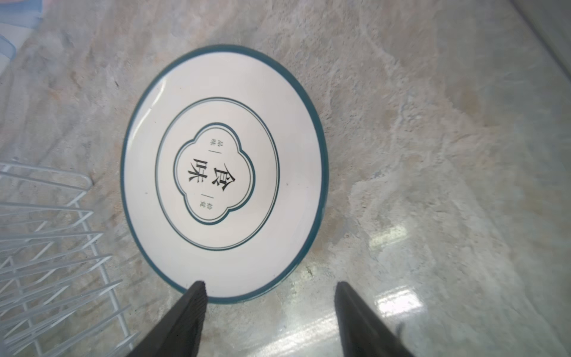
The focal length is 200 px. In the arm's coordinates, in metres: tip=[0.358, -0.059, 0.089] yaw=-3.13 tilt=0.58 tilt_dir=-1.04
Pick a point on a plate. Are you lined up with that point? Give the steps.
Plate: pixel (224, 170)
Going straight down, the gripper lands at: (287, 260)
Offset right in the image ≈ -0.056 m
Offset up in the image ≈ 0.059 m
Image right, in the arm's axes = (cos(yaw), sin(yaw)) = (cos(-3.13), sin(-3.13)) = (-1.000, -0.012)
Image up, in the arm's axes = (-sin(yaw), cos(yaw)) = (0.012, -1.000)
Move = offset right × image right + offset up × image up = -0.056 × (-1.000, -0.012) + 0.059 × (0.012, -1.000) = (0.057, -0.058) m
New position = tip + move = (0.358, -0.059) + (0.057, -0.058) = (0.415, -0.117) m
Distance to move = √(0.057² + (-0.058)²) = 0.081 m
Lined up (within 0.02 m)? 0.081 ≥ 0.02, so no
